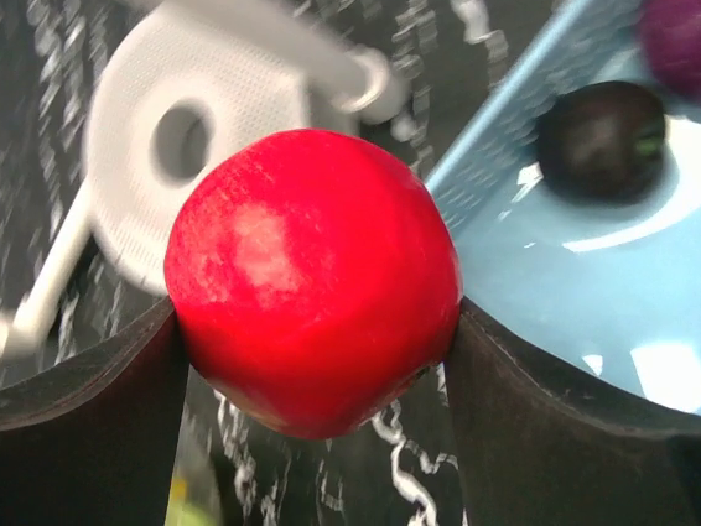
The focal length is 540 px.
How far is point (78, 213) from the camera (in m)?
0.474
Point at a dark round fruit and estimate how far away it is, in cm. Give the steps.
Position in the image: (601, 129)
Edges: (600, 83), (600, 201)
Size in pixels = 201 - 83 = 118 px
Real size ≈ 5.4 cm
Depth = focal length * real size / size in pixels = 540 * 5.4 / 118 = 24.7 cm
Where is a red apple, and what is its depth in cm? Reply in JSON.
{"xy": [312, 272], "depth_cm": 10.5}
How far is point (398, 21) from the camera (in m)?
0.355
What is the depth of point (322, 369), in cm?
10.8
